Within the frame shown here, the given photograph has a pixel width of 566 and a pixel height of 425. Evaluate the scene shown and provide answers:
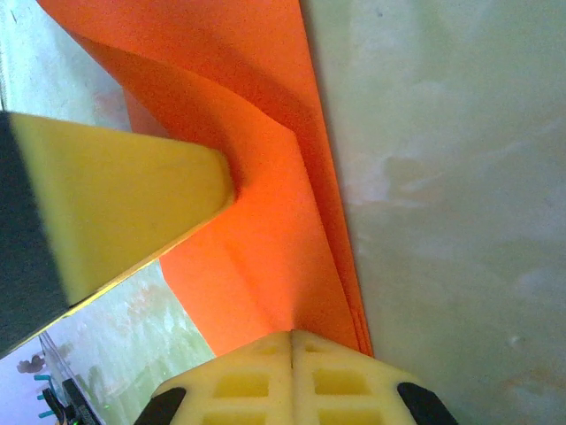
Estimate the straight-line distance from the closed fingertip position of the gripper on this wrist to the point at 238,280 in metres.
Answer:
0.026

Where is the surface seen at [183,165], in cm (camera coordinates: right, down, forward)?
(-2.3, -1.1, 7.7)

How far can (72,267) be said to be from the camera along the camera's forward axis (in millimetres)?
61

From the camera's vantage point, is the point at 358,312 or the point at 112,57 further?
the point at 112,57

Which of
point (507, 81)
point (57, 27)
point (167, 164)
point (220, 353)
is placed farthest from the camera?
point (57, 27)

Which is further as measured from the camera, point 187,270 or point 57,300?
point 187,270

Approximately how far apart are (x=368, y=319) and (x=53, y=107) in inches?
9.34

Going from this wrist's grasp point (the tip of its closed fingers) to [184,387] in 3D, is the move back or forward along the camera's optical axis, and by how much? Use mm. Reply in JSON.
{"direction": "back", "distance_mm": 29}

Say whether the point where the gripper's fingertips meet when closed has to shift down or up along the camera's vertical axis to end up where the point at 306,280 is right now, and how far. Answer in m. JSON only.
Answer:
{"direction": "up", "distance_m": 0.020}

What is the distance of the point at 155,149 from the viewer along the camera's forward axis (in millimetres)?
73

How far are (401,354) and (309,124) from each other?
52 mm

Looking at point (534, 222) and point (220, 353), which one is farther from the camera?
point (220, 353)

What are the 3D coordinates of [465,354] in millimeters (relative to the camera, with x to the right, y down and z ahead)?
(33, 26, 62)

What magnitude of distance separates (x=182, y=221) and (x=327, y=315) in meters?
0.040

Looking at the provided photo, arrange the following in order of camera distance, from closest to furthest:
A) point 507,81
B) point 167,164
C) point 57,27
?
point 507,81
point 167,164
point 57,27

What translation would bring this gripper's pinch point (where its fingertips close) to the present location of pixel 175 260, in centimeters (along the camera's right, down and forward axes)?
(-4.5, -1.8, 4.1)

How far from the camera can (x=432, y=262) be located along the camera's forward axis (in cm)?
6.3

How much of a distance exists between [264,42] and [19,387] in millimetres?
775

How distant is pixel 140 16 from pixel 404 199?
0.347 ft

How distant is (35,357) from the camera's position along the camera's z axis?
611 millimetres

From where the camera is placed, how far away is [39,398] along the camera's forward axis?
0.591 meters

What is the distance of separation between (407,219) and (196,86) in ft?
0.227

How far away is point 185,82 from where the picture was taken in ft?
0.332

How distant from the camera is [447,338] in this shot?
0.209 feet

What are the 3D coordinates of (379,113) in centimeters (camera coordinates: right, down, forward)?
(1.7, -1.8, 6.4)

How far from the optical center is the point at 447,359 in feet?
0.212

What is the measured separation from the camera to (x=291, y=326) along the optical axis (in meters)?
0.092
